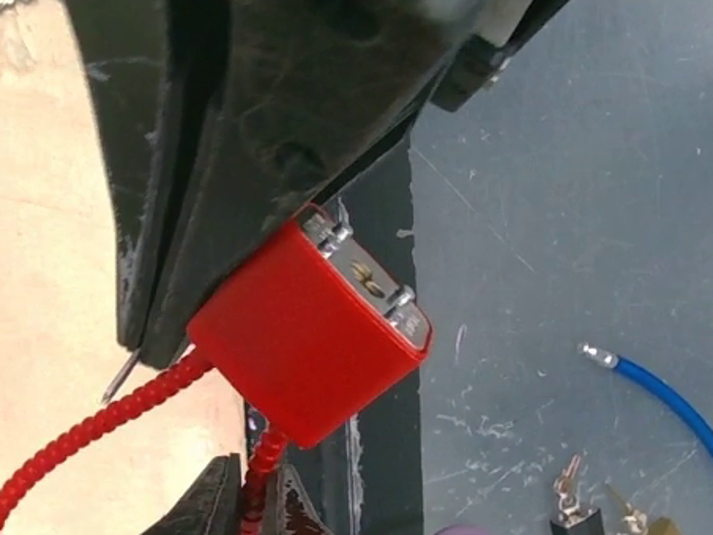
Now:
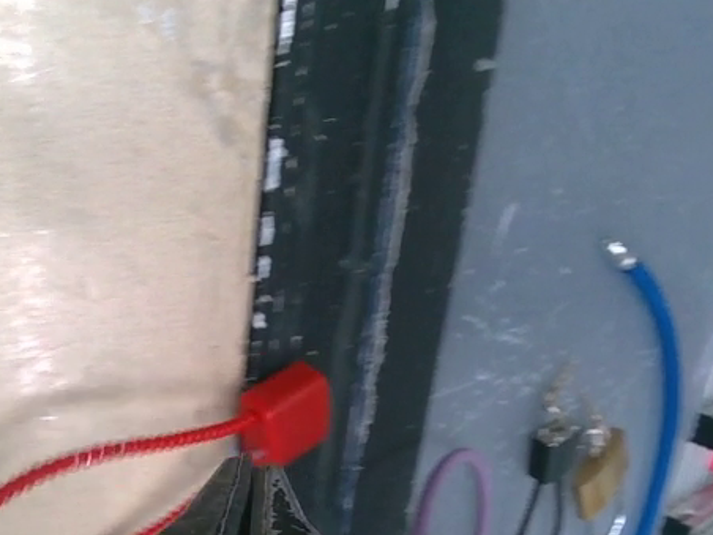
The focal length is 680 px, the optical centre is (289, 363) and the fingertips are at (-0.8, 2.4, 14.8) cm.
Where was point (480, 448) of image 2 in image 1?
[489, 530]
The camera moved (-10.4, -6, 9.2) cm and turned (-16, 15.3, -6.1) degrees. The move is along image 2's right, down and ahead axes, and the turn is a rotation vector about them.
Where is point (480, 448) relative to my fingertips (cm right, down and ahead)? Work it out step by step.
Match in image 1: (489, 530)
Lens distortion: small
Corrected for the turn = (489, 530) rotated by (16, -15.3, 6.1) degrees = (291, 343)
Shift in x = 291 − 480 = -189 px
Pixels from centre = 291 − 289 = 2 px
Depth = (focal length × move right − pixels from centre × move ahead) ÷ shift = (680 × (-10.4) − 2 × 9.2) ÷ (-189) = (-7072 − 18.4) ÷ (-189) = -7090.4 ÷ (-189) = 37.5 cm
Right of the camera = (x − centre x) × depth ÷ focal length = (480 − 289) × 37.5 ÷ 680 = 10.5 cm
Down from the camera = (y − centre y) × depth ÷ focal length = (448 − 363) × 37.5 ÷ 680 = 4.7 cm
From the fingertips = (right, down, depth) − fingertips = (10.5, 4.7, 37.5) − (-0.8, 2.4, 14.8) = (11.3, 2.3, 22.7) cm
Is that point where the fingertips would close? no
